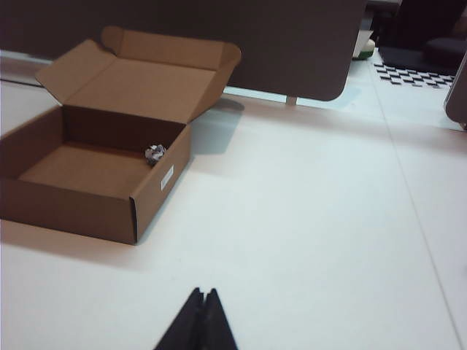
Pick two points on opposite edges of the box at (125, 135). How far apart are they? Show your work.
Actual span: about 21.9 cm
Edges: (58, 101), (185, 166)
Span in the image = sqrt((185 - 58)^2 + (166 - 101)^2) = 143 px
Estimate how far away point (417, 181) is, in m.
0.512
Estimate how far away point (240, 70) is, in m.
0.710
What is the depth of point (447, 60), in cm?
106.0
